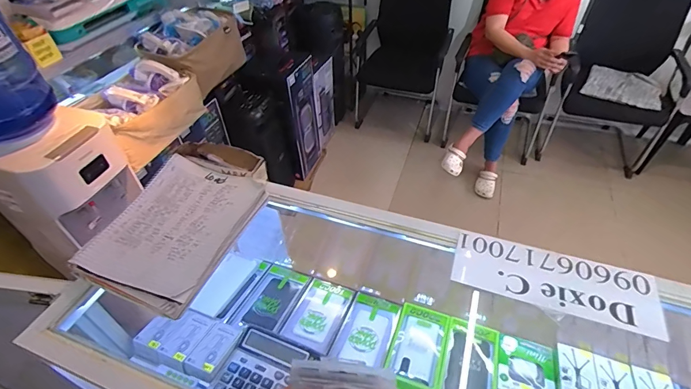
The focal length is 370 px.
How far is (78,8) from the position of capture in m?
1.417

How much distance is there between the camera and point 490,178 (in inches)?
85.68

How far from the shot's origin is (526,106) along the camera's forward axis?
85.68 inches

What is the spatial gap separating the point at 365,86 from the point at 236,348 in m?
2.447

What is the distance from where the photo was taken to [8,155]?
1048mm

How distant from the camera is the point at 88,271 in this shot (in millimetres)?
529

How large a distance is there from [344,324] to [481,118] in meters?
1.486

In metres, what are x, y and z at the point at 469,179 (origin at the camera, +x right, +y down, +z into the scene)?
(0.736, -0.091, 2.220)

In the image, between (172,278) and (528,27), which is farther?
(528,27)

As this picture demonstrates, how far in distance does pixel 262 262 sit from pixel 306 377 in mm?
628

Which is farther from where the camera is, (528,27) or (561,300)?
(528,27)

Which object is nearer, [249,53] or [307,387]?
[307,387]

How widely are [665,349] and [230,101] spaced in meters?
1.789

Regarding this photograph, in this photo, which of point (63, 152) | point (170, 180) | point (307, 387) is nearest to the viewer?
point (307, 387)

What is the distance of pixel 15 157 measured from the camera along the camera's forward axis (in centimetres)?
103.2

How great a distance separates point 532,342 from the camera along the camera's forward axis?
74.4cm

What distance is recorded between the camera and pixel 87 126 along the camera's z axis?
1128mm

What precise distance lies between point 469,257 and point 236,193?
1.305 feet

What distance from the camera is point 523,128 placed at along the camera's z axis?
2605 millimetres

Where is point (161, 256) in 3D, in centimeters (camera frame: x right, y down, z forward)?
(-27.8, 9.4, 56.3)

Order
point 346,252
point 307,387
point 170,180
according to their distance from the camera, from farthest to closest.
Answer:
point 346,252 > point 170,180 > point 307,387

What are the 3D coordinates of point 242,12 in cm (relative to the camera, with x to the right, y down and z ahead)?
(-55.0, -97.0, 198.4)

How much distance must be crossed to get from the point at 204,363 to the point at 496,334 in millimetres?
569
